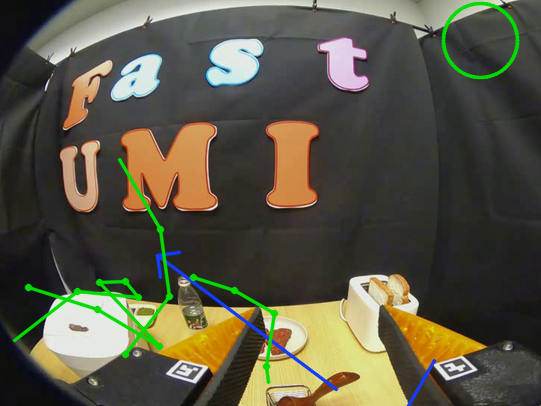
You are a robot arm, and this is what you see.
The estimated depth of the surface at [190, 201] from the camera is 762 millimeters.
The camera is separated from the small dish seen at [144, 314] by 670 millimeters.
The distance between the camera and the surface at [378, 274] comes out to 806 millimeters.
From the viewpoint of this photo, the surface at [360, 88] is 718 millimeters away.
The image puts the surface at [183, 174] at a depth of 747 millimeters.
